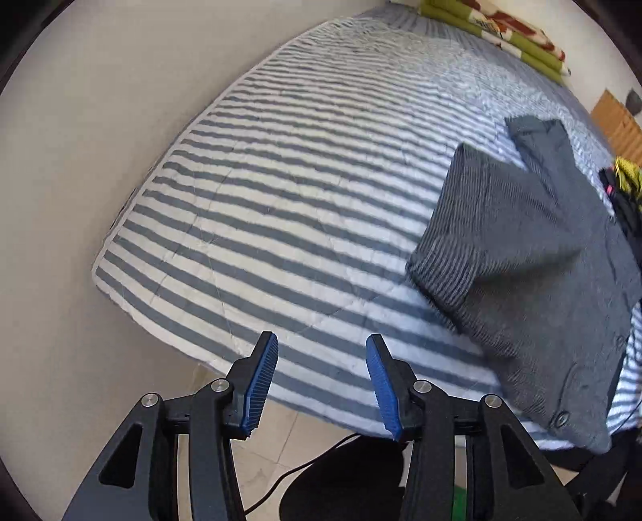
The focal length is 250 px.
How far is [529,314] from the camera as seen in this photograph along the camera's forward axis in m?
0.174

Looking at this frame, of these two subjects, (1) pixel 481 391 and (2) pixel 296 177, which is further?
(2) pixel 296 177

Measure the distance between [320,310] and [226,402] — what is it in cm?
15.1

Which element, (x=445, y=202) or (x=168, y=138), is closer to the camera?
(x=445, y=202)

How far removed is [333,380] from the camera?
0.195 m

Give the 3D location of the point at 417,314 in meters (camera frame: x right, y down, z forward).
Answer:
(0.089, 0.037, 0.211)

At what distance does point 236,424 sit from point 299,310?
0.156m

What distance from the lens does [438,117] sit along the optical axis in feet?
0.991

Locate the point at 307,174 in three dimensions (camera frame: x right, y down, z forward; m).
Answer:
(-0.014, -0.114, 0.266)

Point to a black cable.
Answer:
[291,471]

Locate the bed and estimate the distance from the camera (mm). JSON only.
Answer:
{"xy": [281, 200], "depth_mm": 255}

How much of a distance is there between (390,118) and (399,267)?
235 mm

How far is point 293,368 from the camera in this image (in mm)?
199

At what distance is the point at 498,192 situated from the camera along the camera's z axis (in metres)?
0.222

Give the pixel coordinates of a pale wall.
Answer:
(100, 160)

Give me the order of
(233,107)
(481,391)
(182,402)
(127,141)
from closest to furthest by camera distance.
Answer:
(182,402) → (481,391) → (127,141) → (233,107)

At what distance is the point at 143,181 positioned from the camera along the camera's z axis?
276mm

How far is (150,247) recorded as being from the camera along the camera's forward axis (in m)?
0.246

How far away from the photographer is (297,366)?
0.200 metres

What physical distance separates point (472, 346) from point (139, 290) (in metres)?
0.359
